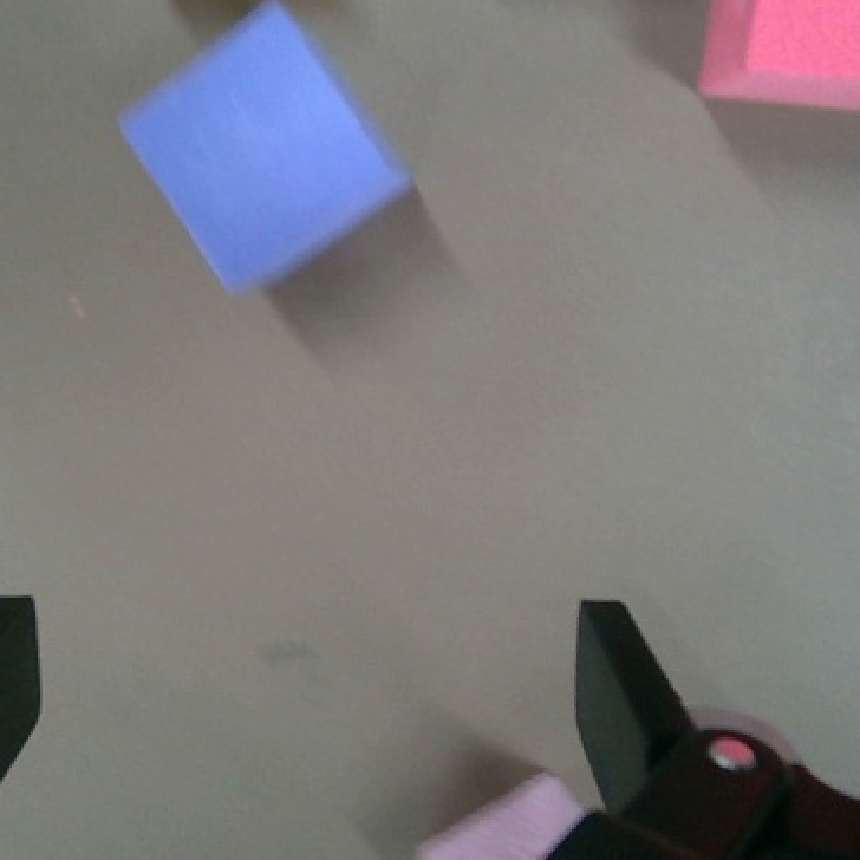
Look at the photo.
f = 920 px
After a horizontal flip of the image, would the purple block near x=263, y=142 sit on the right side of the pink block near x=509, y=818?
Answer:
yes
Shove the pink block near x=509, y=818 toward the purple block near x=263, y=142: does it go left or right in this picture?
Answer:
left
